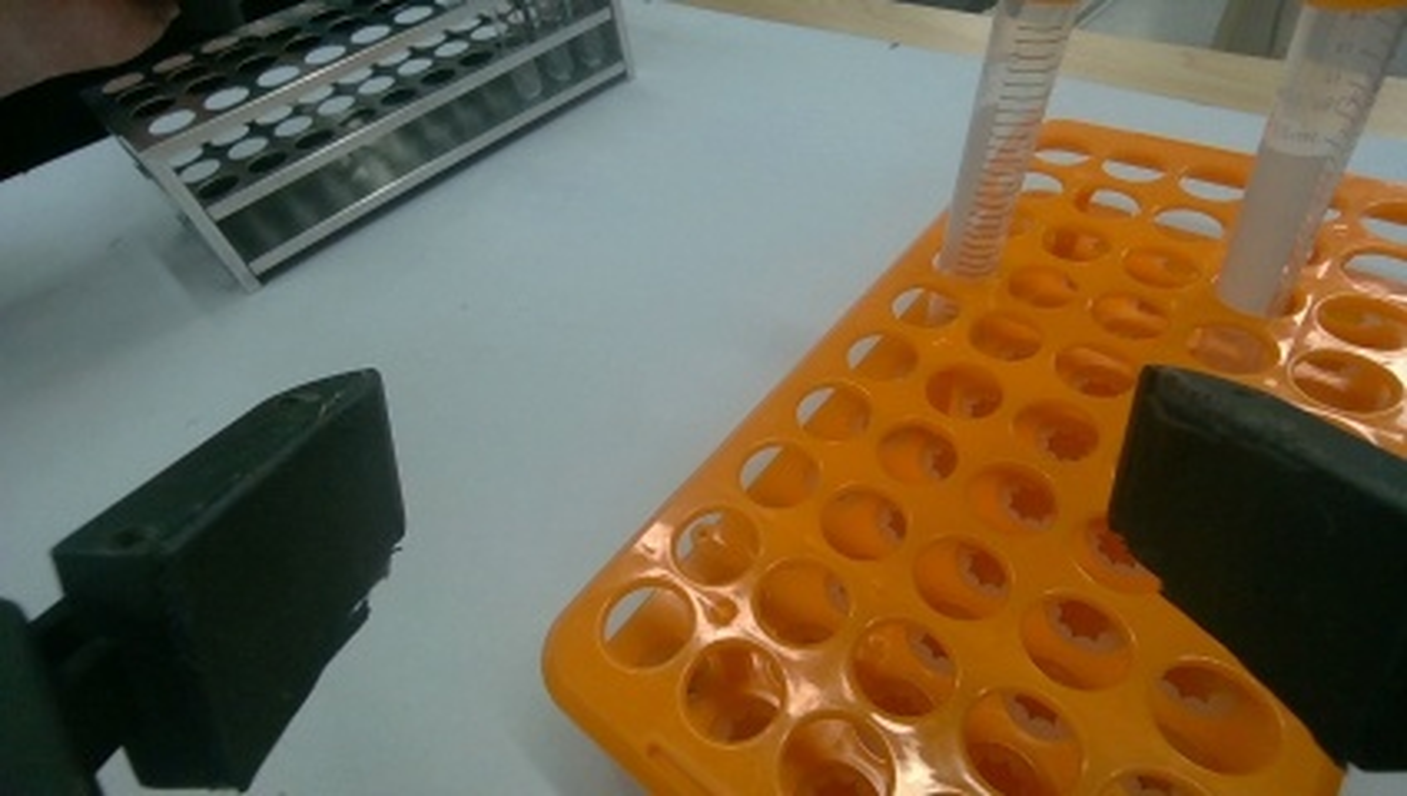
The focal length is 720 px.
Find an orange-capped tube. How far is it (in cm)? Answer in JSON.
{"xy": [1027, 58], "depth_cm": 15.7}
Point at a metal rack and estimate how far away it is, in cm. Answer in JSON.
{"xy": [287, 124], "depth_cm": 33.4}
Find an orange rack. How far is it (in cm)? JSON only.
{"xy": [877, 621], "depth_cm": 13.9}
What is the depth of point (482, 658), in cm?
19.8
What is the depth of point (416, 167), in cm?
36.4
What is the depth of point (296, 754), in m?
0.187
